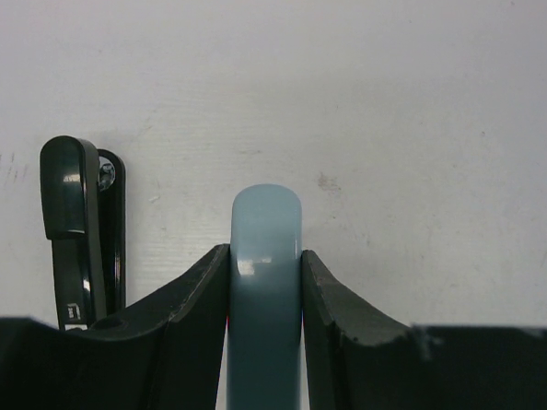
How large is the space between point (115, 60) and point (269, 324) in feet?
0.869

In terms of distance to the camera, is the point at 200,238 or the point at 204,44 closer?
the point at 200,238

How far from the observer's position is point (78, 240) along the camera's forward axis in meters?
0.222

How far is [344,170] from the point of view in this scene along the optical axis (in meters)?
0.289

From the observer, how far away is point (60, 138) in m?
0.222

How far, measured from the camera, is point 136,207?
0.275 meters

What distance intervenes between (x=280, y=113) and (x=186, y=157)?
0.083m

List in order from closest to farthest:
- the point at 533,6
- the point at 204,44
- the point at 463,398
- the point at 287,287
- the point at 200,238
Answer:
the point at 463,398
the point at 287,287
the point at 200,238
the point at 204,44
the point at 533,6

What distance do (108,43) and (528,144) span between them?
0.360m

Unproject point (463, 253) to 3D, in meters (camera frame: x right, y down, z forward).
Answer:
(0.150, 0.039, 0.282)

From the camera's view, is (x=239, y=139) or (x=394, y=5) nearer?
(x=239, y=139)

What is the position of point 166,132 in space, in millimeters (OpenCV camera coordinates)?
(-85, -57, 287)

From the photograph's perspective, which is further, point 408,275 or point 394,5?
point 394,5

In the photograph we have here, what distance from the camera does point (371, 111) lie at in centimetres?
30.0

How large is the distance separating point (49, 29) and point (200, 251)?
0.221 meters

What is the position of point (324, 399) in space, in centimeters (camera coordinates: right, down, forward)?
(1.1, 4.1, 7.4)

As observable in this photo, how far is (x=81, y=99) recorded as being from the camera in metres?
0.289

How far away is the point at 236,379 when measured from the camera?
124mm

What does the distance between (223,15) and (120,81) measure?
103 millimetres

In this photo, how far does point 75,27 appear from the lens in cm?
30.0

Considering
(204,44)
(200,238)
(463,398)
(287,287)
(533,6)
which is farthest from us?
(533,6)

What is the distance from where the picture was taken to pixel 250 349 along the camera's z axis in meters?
0.126

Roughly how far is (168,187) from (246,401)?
0.625 ft
